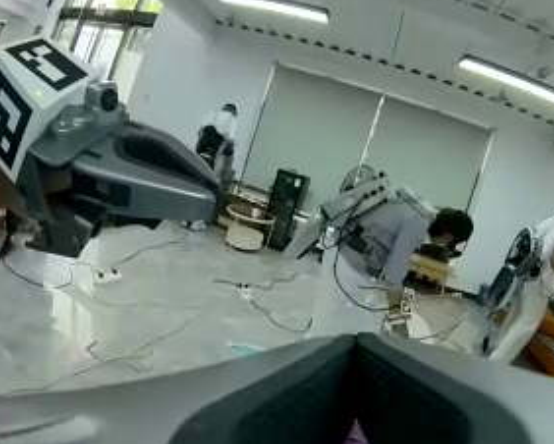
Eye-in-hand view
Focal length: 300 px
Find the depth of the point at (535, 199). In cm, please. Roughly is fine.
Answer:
Around 345 centimeters.
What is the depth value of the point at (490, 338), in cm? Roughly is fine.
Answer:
It's roughly 276 centimeters from the lens.
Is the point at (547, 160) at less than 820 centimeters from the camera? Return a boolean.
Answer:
true
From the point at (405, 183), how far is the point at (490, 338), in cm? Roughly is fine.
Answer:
I get 247 centimeters.
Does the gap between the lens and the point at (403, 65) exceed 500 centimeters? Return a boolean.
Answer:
false
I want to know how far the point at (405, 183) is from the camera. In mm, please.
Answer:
4152 millimeters from the camera.
